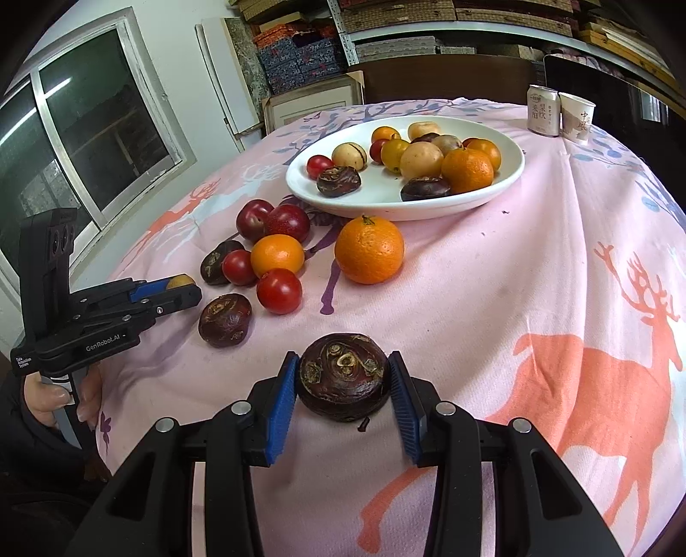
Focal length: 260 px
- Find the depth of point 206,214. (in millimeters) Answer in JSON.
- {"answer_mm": 335}
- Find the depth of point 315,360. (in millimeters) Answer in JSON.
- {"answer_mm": 107}
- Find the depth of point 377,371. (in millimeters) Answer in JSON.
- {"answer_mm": 105}
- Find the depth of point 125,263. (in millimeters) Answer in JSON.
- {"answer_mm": 324}
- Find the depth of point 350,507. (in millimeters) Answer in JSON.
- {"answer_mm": 82}
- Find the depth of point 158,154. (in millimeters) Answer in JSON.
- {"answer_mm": 1001}
